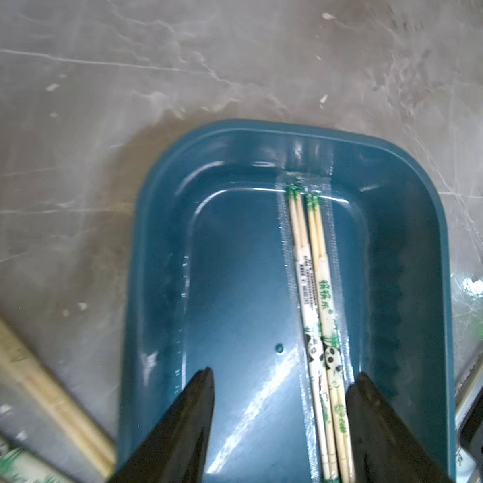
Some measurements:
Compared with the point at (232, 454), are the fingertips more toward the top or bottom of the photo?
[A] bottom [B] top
[B] top

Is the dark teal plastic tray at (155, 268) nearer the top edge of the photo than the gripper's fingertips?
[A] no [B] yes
[B] yes

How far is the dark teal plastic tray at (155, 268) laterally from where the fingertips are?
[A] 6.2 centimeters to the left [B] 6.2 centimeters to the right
[A] 6.2 centimeters to the left

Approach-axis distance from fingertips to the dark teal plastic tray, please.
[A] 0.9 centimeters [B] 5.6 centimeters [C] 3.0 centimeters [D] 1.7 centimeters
[B] 5.6 centimeters

